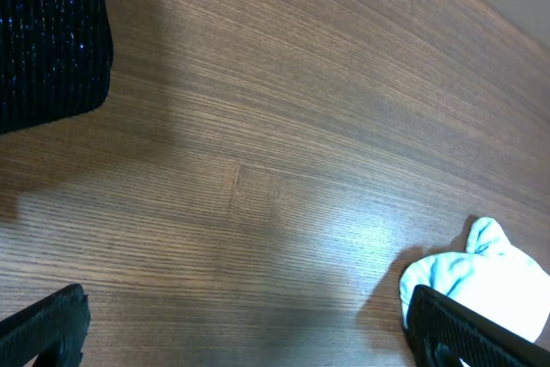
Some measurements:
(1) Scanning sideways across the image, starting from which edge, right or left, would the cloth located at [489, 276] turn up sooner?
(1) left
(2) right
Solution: 2
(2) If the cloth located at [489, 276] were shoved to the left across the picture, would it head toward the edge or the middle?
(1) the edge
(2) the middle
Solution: 2
